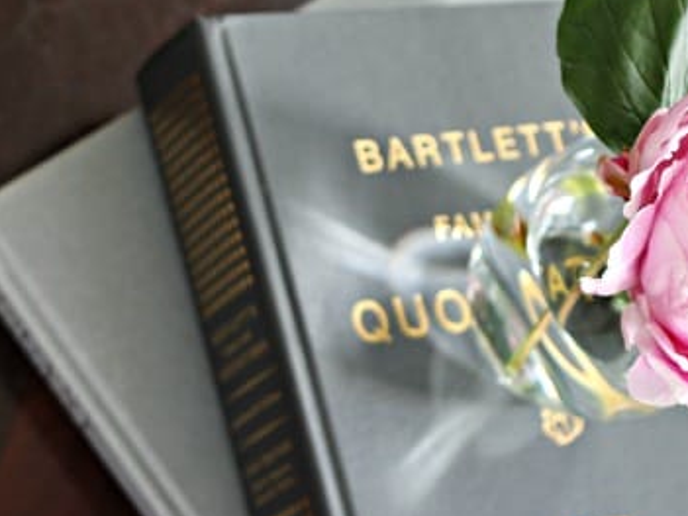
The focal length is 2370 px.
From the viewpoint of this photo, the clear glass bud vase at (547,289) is 85 cm away.
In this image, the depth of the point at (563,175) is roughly 86 cm.
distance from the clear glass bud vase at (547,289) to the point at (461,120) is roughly 9 cm
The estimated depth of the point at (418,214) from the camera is 88 cm.
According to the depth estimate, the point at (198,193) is 88 cm from the camera.
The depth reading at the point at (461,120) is 90 cm.
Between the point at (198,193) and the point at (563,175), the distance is 14 cm.
